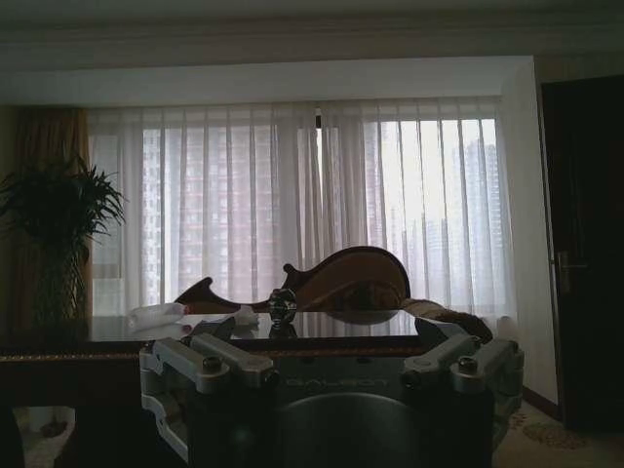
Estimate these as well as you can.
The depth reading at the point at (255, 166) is 3.18 meters.
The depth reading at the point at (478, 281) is 3.10 meters.
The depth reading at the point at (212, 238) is 3.14 meters.
